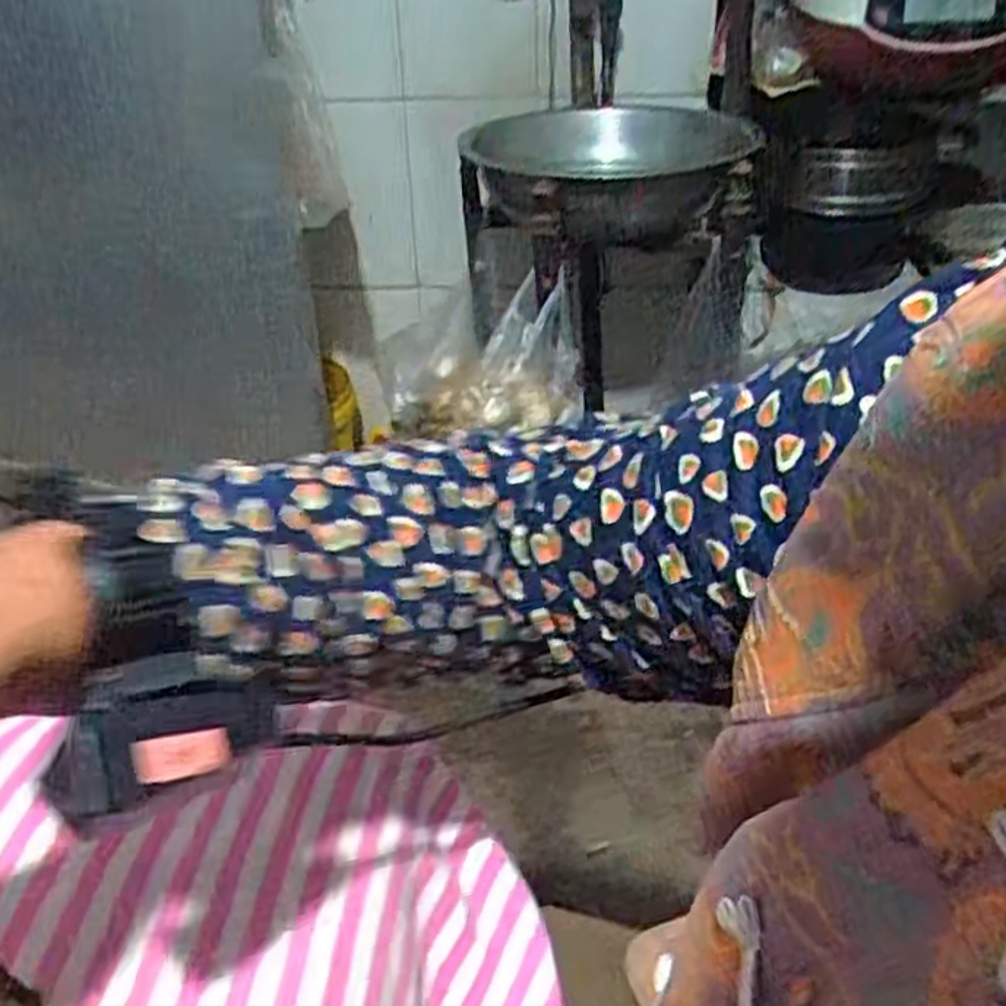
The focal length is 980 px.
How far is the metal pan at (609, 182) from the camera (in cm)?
126.7
